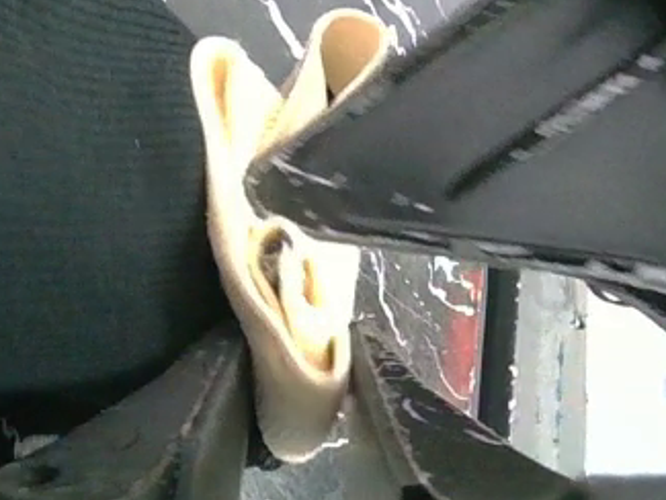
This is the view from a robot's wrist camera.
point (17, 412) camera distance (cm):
11.7
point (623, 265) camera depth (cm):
13.2
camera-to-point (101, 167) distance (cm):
12.2
